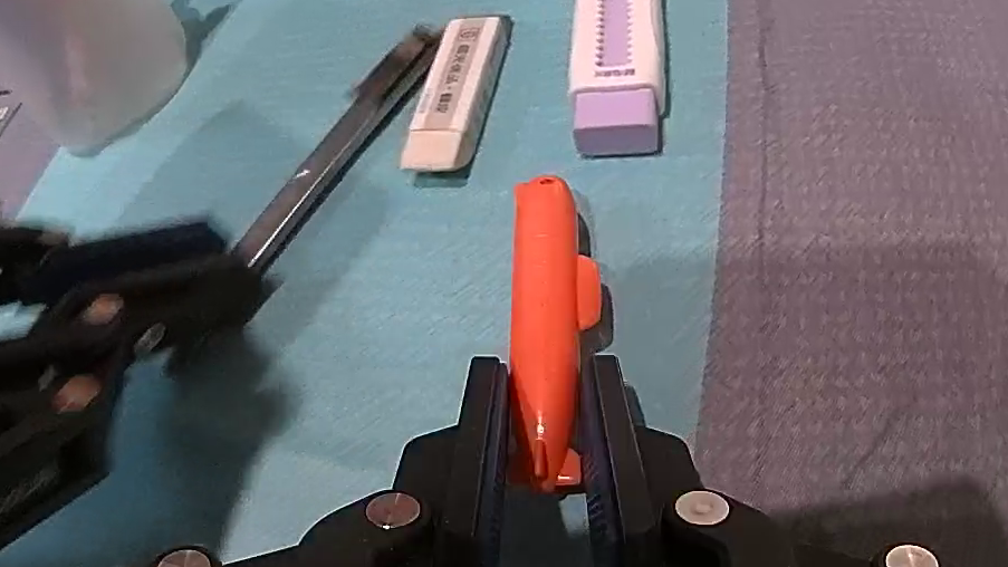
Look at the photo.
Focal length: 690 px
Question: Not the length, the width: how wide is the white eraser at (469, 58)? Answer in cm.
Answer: 1.9

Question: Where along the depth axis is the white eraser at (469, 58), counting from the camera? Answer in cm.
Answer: 18.8

